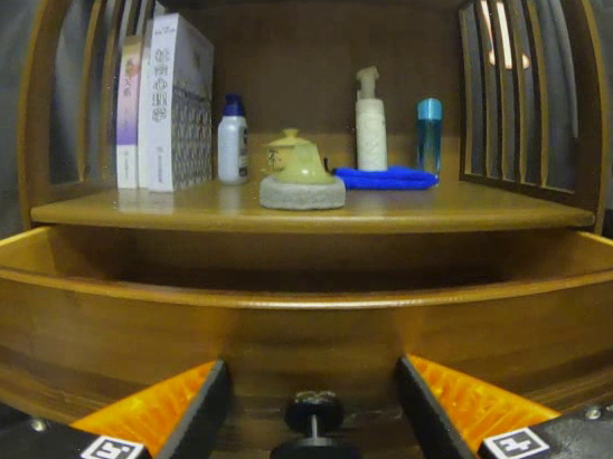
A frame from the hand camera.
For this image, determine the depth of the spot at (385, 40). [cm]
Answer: Maybe 54.4 cm.
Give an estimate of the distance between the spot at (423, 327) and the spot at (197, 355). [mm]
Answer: About 97 mm.
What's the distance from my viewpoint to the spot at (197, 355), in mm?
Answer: I'd estimate 147 mm.
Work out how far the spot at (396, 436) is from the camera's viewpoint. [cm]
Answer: That's 15.8 cm.
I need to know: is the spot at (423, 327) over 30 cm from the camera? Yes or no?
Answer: no
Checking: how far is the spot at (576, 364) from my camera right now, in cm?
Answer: Roughly 15.2 cm.
